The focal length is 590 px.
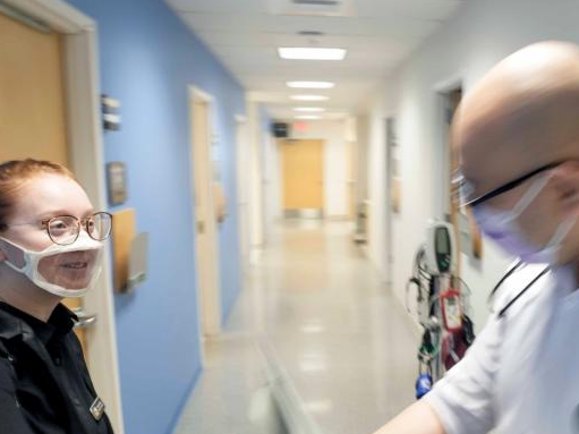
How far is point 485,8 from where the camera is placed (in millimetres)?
3561

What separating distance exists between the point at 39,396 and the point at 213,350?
4.08 metres

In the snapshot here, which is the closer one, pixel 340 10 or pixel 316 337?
pixel 340 10

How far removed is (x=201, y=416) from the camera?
3.64m

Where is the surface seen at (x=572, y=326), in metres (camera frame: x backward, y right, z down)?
(-0.80, 0.40, 0.16)

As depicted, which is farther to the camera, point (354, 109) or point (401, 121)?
point (354, 109)

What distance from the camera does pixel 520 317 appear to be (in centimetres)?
96

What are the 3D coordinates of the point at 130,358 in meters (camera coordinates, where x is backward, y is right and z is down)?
(-2.79, -0.74, 0.67)

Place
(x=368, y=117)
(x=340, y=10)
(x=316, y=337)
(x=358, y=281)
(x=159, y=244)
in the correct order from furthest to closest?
1. (x=368, y=117)
2. (x=358, y=281)
3. (x=316, y=337)
4. (x=340, y=10)
5. (x=159, y=244)

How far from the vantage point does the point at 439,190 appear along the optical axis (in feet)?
15.8

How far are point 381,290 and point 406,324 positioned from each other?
5.01 feet

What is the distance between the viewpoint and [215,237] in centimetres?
549

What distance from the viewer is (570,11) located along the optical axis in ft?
8.13

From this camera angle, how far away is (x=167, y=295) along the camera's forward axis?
3578 millimetres

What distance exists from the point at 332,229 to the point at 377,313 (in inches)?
300

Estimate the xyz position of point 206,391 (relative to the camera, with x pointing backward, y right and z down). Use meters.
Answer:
(-4.07, -0.57, 1.21)

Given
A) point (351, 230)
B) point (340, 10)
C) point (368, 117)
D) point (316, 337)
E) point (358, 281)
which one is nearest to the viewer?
point (340, 10)

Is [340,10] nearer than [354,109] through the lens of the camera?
Yes

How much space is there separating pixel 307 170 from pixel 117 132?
13.1 metres

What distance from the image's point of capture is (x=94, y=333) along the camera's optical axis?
2453mm

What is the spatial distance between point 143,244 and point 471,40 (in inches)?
96.6

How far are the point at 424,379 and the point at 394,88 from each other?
408 centimetres

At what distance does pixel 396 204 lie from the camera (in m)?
6.60
